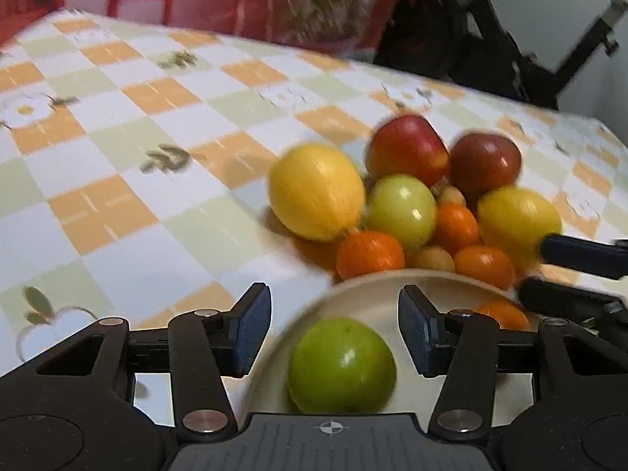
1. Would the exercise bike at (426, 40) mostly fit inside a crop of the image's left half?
No.
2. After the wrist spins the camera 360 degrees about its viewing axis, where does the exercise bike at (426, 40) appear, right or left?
Right.
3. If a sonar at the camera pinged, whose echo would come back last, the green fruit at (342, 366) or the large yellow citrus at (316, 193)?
The large yellow citrus.
